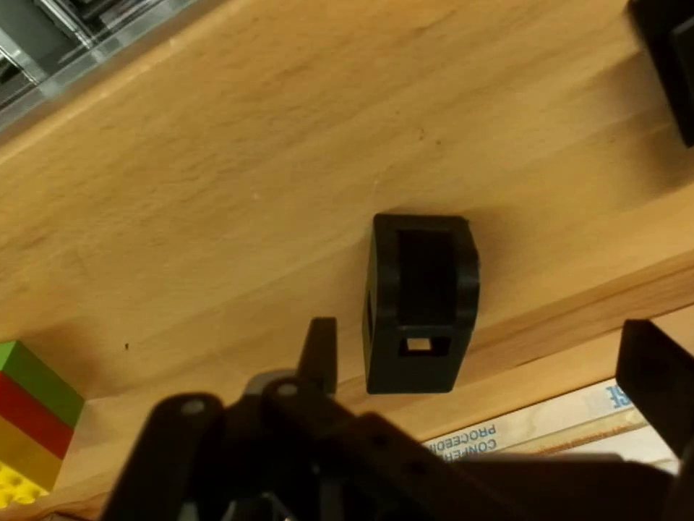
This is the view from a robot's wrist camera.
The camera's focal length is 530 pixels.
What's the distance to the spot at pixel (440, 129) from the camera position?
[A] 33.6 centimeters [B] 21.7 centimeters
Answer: [B]
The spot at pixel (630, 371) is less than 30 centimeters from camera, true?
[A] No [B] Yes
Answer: [B]
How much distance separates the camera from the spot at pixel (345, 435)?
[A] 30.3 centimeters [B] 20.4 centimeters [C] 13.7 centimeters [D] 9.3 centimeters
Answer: [D]
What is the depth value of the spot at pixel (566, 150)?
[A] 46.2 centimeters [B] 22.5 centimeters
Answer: [B]
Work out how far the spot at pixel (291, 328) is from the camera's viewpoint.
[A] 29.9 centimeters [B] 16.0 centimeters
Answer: [A]
